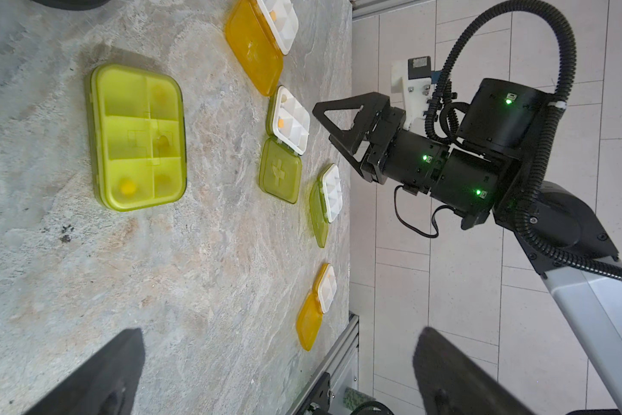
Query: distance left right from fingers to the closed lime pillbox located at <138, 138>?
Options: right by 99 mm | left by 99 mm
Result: left by 99 mm
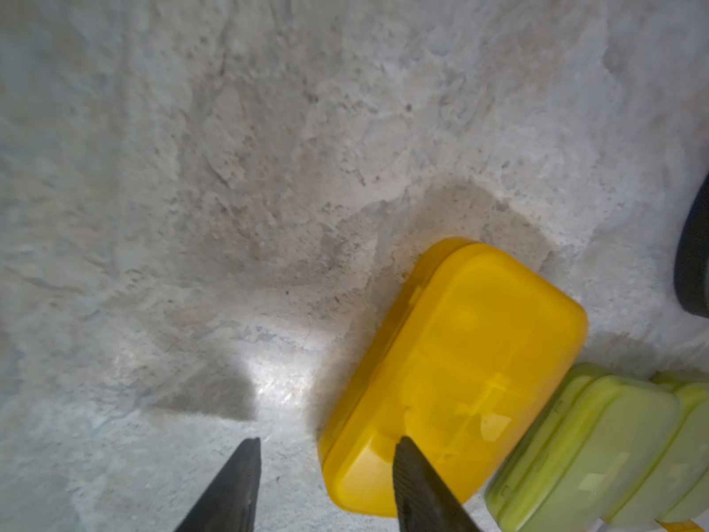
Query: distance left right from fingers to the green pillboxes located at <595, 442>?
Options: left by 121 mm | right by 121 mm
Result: right by 121 mm
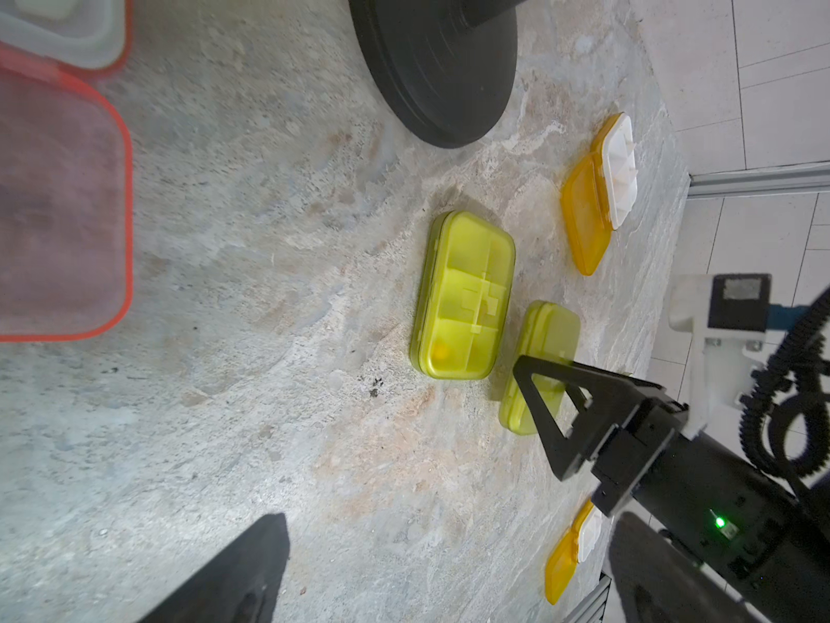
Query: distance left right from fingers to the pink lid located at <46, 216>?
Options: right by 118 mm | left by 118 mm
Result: left by 118 mm
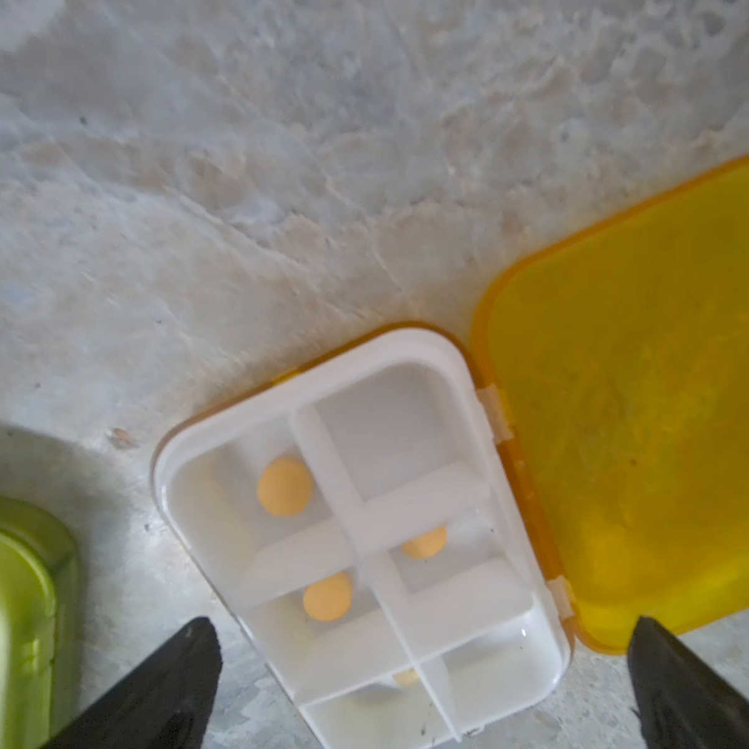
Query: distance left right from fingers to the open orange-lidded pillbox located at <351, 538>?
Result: Left by 17 mm
